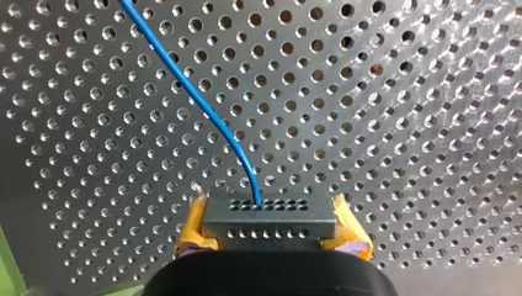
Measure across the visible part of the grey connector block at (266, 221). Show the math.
True span ≈ 4.3 cm
Opposite edges: (203, 220), (335, 224)
Span in pixels = √((335 − 203)² + (224 − 220)²) = 132 px
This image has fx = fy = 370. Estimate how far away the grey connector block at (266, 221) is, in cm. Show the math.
Distance = focal length × true span ÷ span in pixels = 370 × 4.3 ÷ 132 = 12.1 cm
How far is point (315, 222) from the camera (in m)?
0.121
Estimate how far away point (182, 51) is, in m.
0.258
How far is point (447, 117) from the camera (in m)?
0.272
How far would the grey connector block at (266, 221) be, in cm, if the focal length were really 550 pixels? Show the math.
Distance = focal length × true span ÷ span in pixels = 550 × 4.3 ÷ 132 = 17.9 cm
